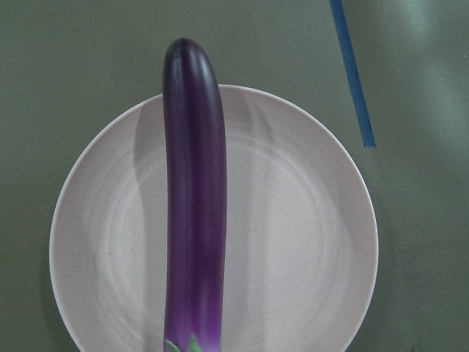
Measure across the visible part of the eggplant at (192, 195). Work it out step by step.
Actual size ~ 4.0 cm
Opposite edges: (168, 195), (227, 195)
Apparent size = 227 - 168 = 59 px
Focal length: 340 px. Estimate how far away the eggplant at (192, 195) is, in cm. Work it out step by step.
Depth = focal length * actual size / apparent size = 340 * 4.0 / 59 = 23.1 cm
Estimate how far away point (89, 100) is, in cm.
27.4
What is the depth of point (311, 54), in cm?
29.6
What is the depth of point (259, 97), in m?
0.258
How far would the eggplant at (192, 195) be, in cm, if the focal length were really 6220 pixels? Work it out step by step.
Depth = focal length * actual size / apparent size = 6220 * 4.0 / 59 = 421.7 cm
